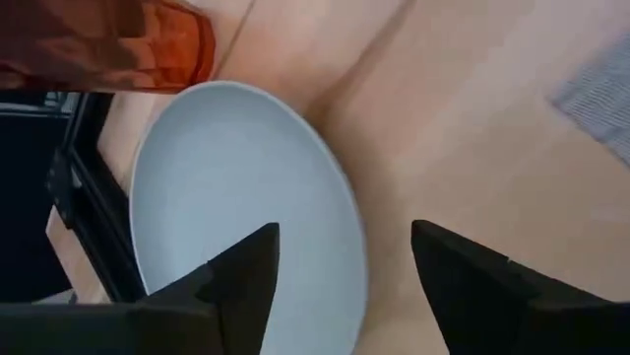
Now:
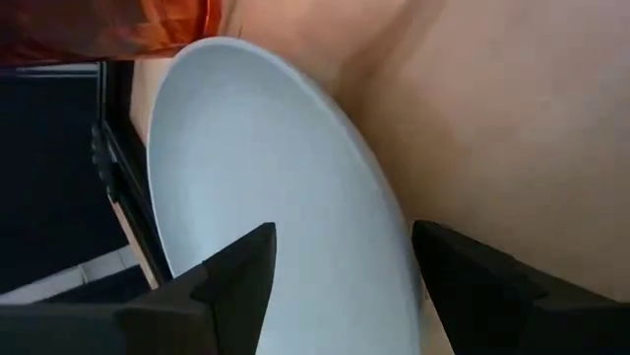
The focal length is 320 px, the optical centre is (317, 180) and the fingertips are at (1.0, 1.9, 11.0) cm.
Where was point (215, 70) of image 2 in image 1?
[210, 106]
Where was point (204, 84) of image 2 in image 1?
[198, 117]
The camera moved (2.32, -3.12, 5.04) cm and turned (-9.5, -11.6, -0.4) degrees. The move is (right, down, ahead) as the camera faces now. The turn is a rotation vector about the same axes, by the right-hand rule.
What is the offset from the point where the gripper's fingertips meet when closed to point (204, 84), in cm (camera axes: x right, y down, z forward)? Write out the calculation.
In image 1: (198, 117)
Lens distortion: small
With the camera's turn undone = (198, 117) rotated by (9.5, 11.6, 0.4) degrees = (264, 64)
Parallax in x = 264 − 204 = 60 px
Pixels from centre = 264 − 317 = -53 px
Depth = (focal length × move right − pixels from centre × move ahead) / parallax = (320 × 2.32 − (-53) × 5.04) / 60 = (742.4 − (-267.12)) / 60 = 1009.52 / 60 = 16.8 cm
Right of the camera = (x − centre x) × depth / focal length = (204 − 317) × 16.8 / 320 = -5.9 cm
Down from the camera = (y − centre y) × depth / focal length = (84 − 180) × 16.8 / 320 = -5.0 cm
Offset = (right, down, depth) − fingertips = (-5.9, -5.0, 16.8) − (1.0, 1.9, 11.0) = (-6.9, -6.9, 5.8) cm
If I closed now, would that point be between the fingertips? no
